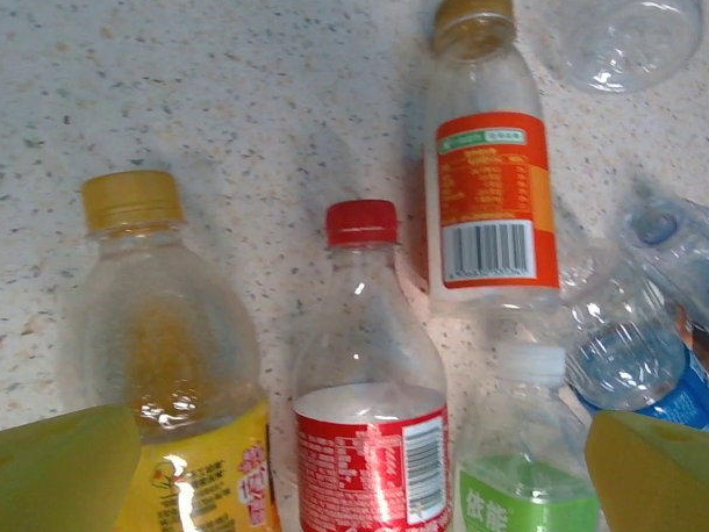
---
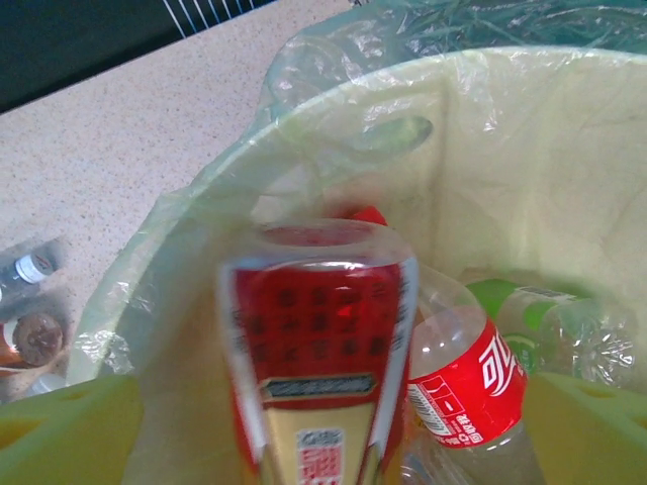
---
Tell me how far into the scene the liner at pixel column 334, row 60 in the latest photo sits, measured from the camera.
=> I'd estimate 13.3 centimetres.
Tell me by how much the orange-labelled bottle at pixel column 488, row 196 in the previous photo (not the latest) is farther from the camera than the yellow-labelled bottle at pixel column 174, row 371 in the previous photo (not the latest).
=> 5.8 centimetres farther.
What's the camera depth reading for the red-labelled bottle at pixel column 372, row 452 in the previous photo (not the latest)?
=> Depth: 15.5 centimetres.
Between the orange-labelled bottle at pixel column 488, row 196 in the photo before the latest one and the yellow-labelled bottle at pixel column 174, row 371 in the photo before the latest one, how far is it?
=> ~13.5 centimetres
